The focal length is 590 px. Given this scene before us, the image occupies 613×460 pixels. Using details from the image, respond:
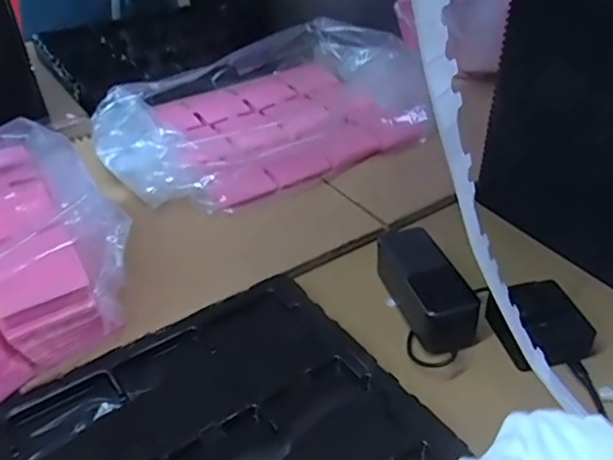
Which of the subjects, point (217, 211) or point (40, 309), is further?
point (217, 211)

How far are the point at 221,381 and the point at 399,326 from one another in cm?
17.9

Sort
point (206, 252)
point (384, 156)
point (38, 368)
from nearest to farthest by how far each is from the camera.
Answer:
point (38, 368) < point (206, 252) < point (384, 156)

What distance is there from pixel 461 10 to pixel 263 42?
337 millimetres

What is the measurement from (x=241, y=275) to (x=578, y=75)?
1.415 feet

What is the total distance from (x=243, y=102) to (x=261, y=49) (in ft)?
0.45

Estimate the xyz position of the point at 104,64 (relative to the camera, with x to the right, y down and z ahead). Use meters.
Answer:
(-0.374, -0.307, 1.118)

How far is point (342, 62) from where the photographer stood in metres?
0.96

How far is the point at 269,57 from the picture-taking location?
3.397 ft

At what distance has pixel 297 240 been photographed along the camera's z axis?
70.9cm

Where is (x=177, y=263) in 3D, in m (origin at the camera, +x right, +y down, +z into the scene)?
(-0.144, 0.038, 0.673)

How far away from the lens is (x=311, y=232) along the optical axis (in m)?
0.72

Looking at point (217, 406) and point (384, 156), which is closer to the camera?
point (217, 406)

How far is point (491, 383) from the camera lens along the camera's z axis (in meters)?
0.51

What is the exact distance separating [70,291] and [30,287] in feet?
0.10

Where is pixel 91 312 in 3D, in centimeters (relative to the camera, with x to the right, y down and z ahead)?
(-18.8, 7.2, 52.8)

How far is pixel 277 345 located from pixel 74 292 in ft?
0.59

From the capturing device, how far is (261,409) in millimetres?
477

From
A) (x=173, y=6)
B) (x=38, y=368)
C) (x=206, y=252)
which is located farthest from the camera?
(x=173, y=6)

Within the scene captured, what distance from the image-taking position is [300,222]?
72.2 centimetres

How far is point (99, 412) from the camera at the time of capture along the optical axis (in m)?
0.48

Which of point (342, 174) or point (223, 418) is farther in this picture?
point (342, 174)

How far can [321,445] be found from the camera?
0.45 meters
